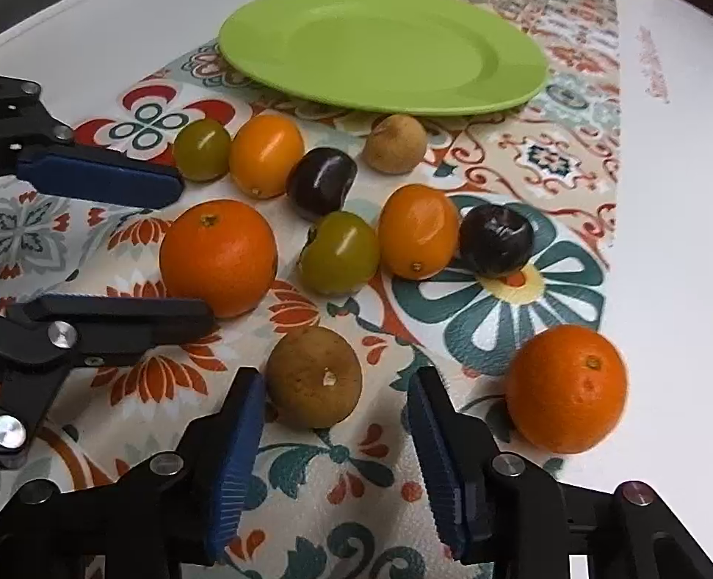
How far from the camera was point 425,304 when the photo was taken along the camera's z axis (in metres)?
0.161

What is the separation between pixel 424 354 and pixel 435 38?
25.0 cm

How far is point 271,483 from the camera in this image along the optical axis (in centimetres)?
12.1

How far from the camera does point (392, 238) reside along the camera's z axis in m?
0.153

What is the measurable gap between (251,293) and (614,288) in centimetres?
14.8

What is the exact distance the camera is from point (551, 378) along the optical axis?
116 millimetres

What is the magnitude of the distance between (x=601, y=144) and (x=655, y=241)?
0.256 ft

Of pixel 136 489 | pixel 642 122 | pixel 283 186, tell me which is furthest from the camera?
pixel 642 122

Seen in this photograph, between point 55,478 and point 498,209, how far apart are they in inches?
6.98

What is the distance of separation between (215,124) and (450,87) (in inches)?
5.59

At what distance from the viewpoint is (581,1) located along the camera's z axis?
461 mm

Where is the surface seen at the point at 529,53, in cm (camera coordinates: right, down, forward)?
(12.0, -15.7, 26.1)

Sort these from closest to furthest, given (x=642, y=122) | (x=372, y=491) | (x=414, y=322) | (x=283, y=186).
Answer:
(x=372, y=491) < (x=414, y=322) < (x=283, y=186) < (x=642, y=122)

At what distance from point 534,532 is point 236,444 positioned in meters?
0.061

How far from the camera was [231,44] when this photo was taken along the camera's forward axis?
239 mm

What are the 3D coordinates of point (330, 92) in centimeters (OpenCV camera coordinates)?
(-1.2, -9.7, 20.8)

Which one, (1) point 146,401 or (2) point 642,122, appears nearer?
(1) point 146,401

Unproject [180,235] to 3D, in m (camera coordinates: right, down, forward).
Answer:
(-0.056, -0.017, 0.135)

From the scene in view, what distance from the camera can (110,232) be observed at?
17.1 cm

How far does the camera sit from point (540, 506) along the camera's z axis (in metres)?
0.068

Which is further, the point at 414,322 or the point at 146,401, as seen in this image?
the point at 414,322

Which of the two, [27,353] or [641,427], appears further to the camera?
[641,427]

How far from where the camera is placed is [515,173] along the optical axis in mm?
211
